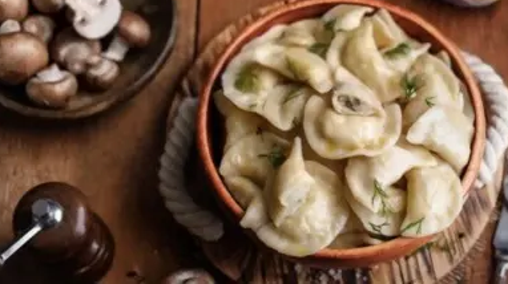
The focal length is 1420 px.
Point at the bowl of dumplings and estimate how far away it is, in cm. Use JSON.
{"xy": [341, 132], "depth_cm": 94.4}
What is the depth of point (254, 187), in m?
0.969
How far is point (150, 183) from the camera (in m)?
1.073
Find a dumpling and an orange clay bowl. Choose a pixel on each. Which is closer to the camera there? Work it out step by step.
Dumpling: pixel (303, 218), depth ≈ 94.4 cm
Orange clay bowl: pixel (305, 12), depth ≈ 105.5 cm
Compare the depths: 94.4 < 105.5
Closer to the camera: dumpling
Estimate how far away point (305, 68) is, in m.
0.980
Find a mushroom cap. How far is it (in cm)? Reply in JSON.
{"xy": [13, 57], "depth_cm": 105.8}
